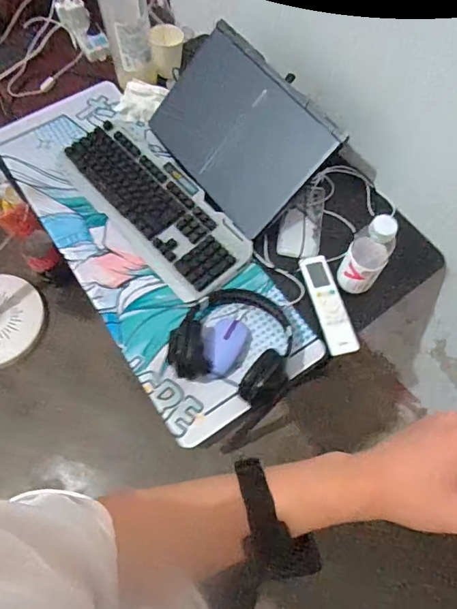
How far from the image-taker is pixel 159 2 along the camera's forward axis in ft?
3.547

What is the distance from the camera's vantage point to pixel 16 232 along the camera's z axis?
60.77 inches

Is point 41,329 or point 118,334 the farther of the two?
point 41,329

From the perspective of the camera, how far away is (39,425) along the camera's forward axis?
162.4 centimetres

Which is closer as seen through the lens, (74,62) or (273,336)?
(273,336)

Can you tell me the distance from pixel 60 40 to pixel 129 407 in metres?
1.127

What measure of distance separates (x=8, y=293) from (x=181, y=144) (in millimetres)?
946

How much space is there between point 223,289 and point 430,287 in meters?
0.498

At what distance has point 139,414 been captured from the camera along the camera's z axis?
1.608 m

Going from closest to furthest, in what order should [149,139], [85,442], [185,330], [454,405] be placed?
[185,330], [149,139], [454,405], [85,442]

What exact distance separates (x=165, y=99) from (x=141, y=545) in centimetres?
89.6

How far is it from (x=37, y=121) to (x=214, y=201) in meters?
0.440

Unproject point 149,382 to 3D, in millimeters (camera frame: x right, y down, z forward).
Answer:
(-136, 134, 807)

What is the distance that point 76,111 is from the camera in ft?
3.398

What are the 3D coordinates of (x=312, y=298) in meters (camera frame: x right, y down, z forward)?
(0.153, -0.012, 0.855)

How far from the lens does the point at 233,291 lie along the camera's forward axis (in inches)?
33.19

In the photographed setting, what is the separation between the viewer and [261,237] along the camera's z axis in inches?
35.81

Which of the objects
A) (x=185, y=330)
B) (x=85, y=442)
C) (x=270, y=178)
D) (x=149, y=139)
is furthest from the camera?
(x=85, y=442)

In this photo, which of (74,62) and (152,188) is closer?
(152,188)

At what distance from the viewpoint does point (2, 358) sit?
1608 millimetres

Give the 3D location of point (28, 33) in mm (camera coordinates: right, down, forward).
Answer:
(-536, -730, 1265)

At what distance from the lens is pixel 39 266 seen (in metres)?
1.588

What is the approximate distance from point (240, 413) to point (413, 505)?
0.440m
